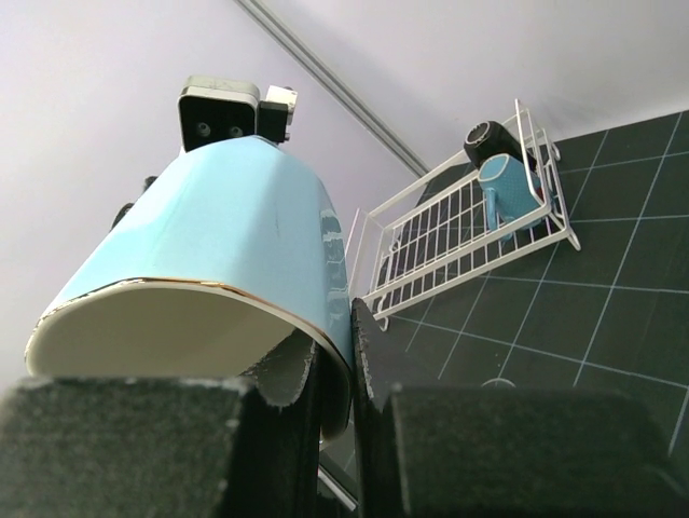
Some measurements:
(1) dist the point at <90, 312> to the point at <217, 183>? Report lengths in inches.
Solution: 2 in.
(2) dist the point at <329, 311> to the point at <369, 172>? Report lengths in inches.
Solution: 38 in.
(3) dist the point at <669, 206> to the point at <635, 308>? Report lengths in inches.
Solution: 6 in.
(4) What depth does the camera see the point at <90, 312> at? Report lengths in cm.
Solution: 10 cm.
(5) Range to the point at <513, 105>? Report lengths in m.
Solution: 0.78 m.
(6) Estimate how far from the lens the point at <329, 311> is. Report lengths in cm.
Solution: 11 cm.
